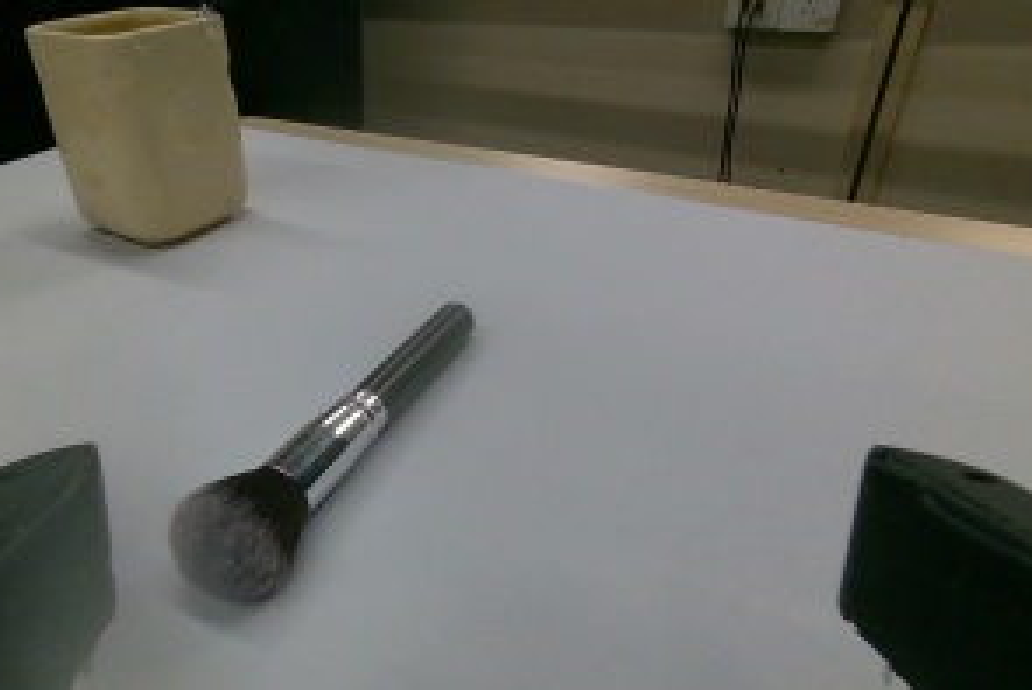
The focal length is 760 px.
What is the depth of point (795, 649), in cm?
18.5
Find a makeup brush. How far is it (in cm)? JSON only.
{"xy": [239, 523], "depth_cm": 20.1}
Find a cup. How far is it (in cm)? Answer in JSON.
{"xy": [131, 61], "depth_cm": 36.6}
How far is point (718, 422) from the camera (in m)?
0.262
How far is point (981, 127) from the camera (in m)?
1.206
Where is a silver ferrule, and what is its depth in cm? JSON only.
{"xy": [330, 443], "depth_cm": 24.0}
